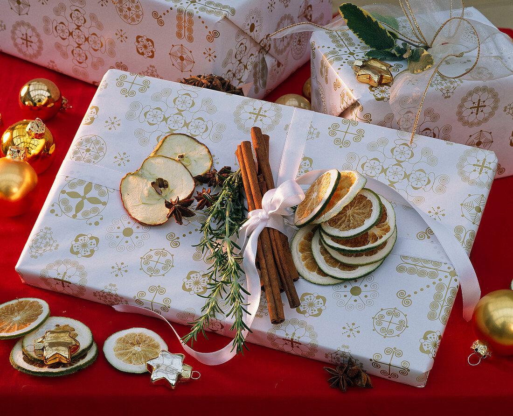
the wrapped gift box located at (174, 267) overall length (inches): 15
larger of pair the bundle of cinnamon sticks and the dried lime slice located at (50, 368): bundle of cinnamon sticks
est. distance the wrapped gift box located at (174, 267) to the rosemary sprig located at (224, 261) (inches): 2
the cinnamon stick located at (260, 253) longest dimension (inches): 6
